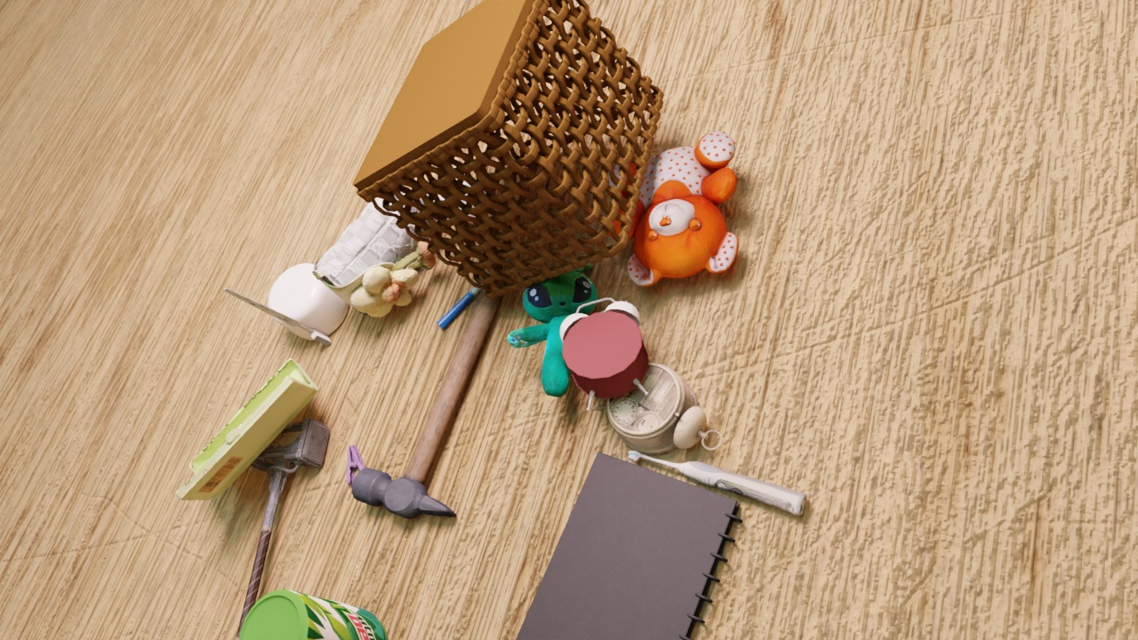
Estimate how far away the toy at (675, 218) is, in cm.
92.8
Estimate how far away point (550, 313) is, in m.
0.898
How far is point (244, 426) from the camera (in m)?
0.966
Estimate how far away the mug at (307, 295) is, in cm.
112.3
